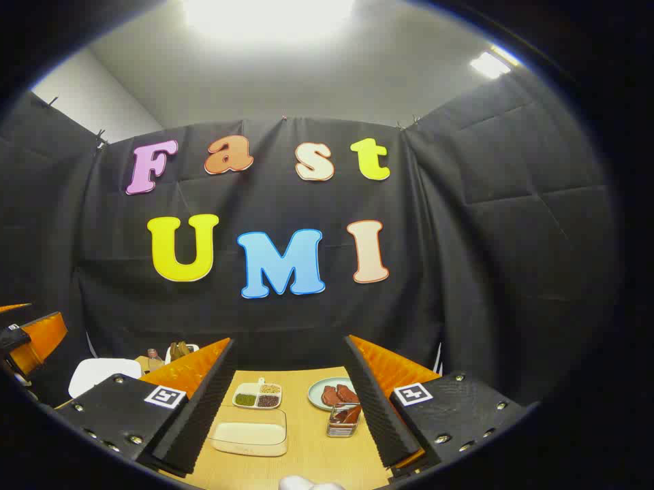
1. Give the depth of the spot at column 227, row 199 relative to the camera.
33.3 inches
2. Give the depth of the spot at column 119, row 341 relative to the camera.
22.8 inches
3. Give the depth of the spot at column 328, row 371 relative to the camera.
27.7 inches
4. Give the depth of the spot at column 217, row 340 relative to the camera.
28.9 inches
5. Give the depth of the spot at column 296, row 300 relative to the camera.
33.4 inches
